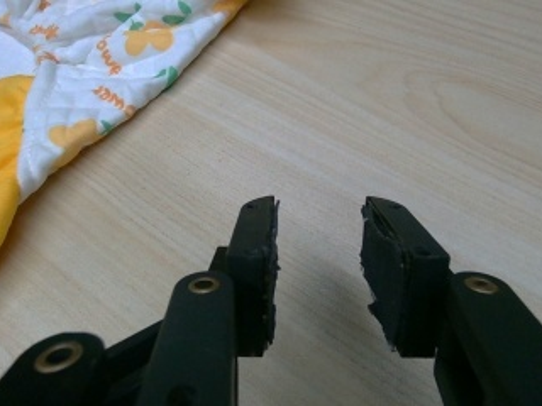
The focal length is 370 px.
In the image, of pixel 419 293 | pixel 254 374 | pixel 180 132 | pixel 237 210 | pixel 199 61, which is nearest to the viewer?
pixel 419 293

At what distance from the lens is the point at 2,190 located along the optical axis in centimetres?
15.2

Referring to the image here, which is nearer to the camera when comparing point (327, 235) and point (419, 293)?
point (419, 293)

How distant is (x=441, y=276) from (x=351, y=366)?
0.058 m

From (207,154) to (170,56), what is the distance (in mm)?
61

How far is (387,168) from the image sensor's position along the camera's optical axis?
0.144 meters

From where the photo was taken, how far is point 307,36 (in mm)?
187

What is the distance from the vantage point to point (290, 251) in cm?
13.2

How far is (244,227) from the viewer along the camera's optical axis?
0.080 m

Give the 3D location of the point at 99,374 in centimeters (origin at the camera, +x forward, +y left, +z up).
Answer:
(5.5, 2.5, -2.5)

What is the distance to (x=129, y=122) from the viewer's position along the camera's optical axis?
0.171 m

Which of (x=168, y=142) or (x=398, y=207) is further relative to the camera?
(x=168, y=142)

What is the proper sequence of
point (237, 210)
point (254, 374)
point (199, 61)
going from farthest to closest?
point (199, 61) → point (237, 210) → point (254, 374)

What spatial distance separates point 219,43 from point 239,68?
23 mm

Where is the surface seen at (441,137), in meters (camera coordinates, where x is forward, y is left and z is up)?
(0.149, -0.070, 0.027)

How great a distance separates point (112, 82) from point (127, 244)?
0.276 ft

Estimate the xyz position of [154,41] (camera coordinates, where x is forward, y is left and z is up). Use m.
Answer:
(0.186, 0.058, 0.081)

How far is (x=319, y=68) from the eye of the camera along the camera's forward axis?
0.573ft

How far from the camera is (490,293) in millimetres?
63

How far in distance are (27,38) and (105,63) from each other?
57 millimetres

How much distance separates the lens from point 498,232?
12.7cm

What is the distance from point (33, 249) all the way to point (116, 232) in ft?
0.105

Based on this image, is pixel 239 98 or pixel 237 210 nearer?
pixel 237 210
